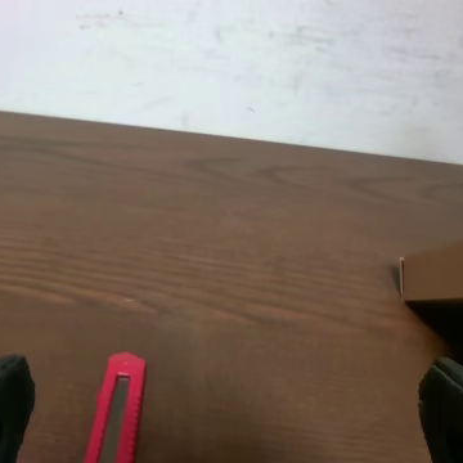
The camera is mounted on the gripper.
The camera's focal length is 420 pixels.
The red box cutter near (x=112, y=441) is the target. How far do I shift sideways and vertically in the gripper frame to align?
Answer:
left: 2.4 in and down: 5.2 in
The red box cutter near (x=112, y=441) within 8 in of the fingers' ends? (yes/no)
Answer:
yes
